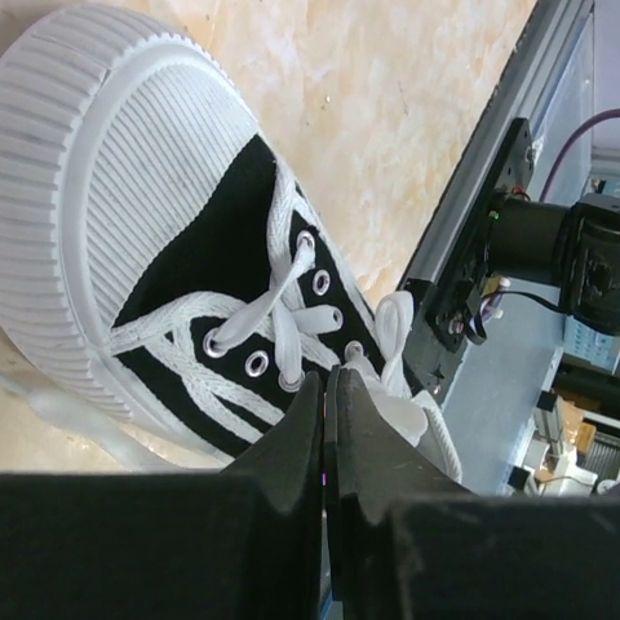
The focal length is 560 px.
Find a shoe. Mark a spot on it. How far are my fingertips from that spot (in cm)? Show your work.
Where the fingertips would meet: at (334, 382), depth ≈ 14.9 cm
Shoe: at (167, 283), depth ≈ 15.0 cm
Ahead = object depth − fingertip depth = 15.0 − 14.9 = 0.1 cm
Right of the fingertips ≈ -4.5 cm
Down from the fingertips ≈ -2.6 cm
Total distance = √(ahead² + right² + down²) = √(0.1² + (-4.5)² + (-2.6)²) = 5.2 cm
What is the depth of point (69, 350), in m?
0.143
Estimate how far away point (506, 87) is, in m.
0.446
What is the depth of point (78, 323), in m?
0.137
